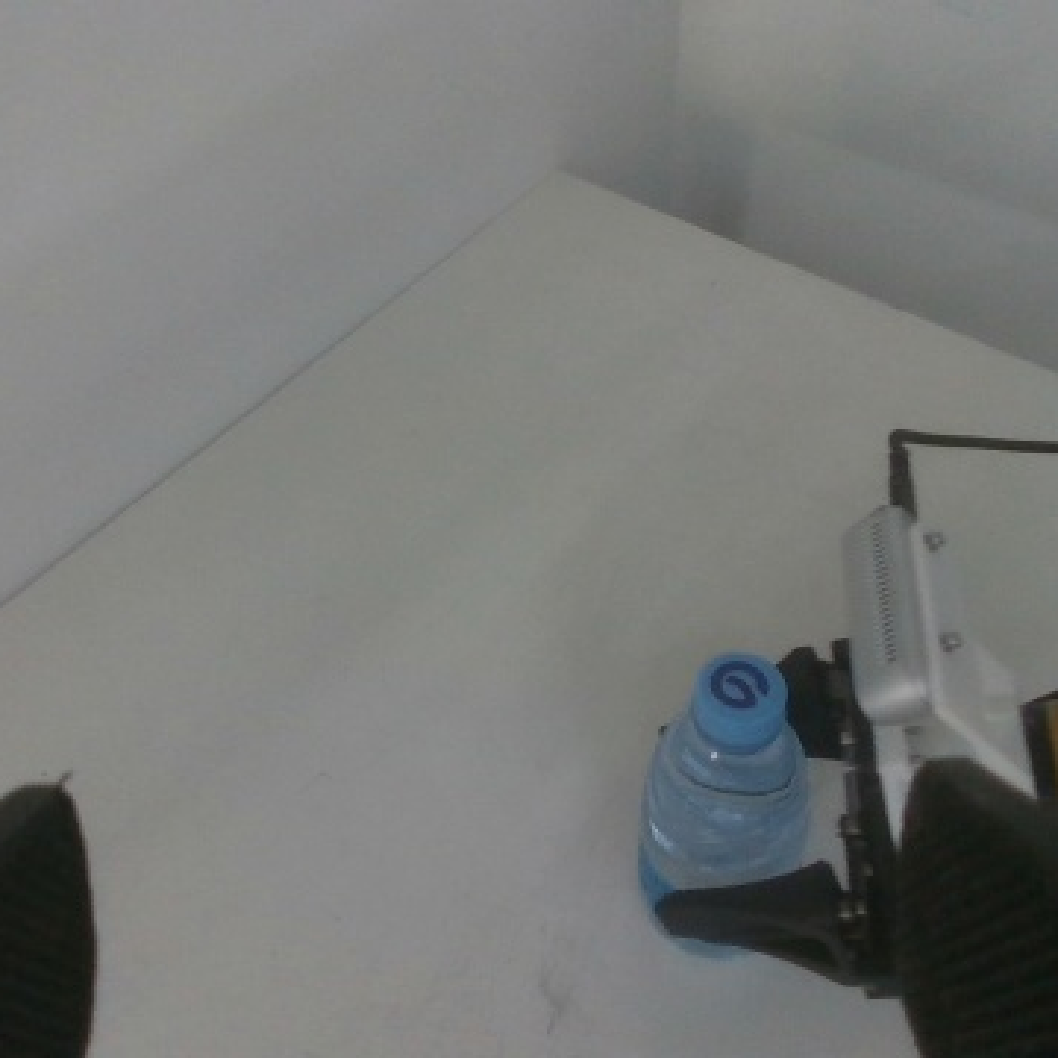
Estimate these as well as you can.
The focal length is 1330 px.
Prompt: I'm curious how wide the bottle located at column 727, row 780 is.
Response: About 5.9 centimetres.

